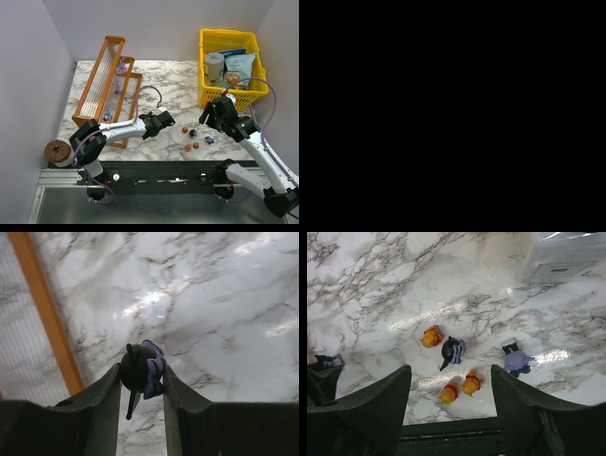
The straight-line distance between the gripper tips and the black hat located at (449,350) is one hundred twenty-three millimetres.
To be in line with the lone orange toy located at (429,337), the fingertips should slide thirty-six millimetres to the left.
For the fingertips to be even with the lone orange toy located at (429,337), the arm must advance one hundred fourteen millimetres.
